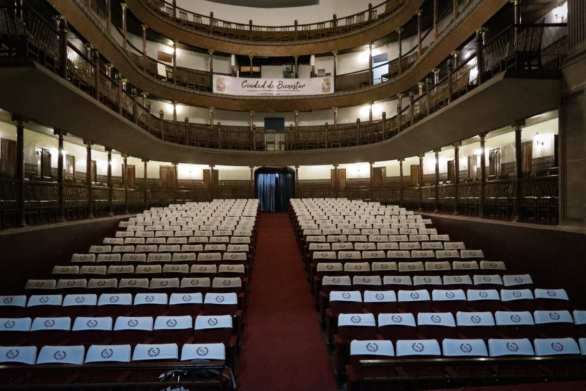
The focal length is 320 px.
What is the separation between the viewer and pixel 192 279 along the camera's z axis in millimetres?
5445

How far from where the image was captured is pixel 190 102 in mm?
19578

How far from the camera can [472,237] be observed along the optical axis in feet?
28.4

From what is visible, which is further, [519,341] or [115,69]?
[115,69]

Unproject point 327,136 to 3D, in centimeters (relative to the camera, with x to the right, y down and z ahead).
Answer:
(209, -353, 1941)

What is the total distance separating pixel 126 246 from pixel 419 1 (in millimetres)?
17269

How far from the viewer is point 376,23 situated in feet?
63.1

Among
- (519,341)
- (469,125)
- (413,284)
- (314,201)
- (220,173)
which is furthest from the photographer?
(220,173)

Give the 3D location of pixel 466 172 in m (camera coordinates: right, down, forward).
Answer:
(7.69, -1.00, 14.28)

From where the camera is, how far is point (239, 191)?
19953mm

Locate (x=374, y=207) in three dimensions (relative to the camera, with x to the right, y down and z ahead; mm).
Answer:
(3505, 528, 13828)

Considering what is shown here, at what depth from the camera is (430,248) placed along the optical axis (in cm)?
759

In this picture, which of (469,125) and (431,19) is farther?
(431,19)

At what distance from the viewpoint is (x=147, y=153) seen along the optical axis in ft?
50.3

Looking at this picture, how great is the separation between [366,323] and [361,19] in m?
21.8

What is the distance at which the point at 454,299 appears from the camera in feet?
15.9

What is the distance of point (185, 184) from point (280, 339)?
16770 millimetres

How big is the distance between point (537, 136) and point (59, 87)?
12.8 metres

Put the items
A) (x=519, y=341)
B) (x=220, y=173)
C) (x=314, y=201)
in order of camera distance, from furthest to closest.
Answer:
(x=220, y=173) → (x=314, y=201) → (x=519, y=341)

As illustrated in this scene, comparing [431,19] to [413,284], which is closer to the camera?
[413,284]

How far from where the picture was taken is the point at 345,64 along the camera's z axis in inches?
895

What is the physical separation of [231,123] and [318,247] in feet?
56.6

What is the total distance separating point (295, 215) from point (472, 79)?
7.65 meters
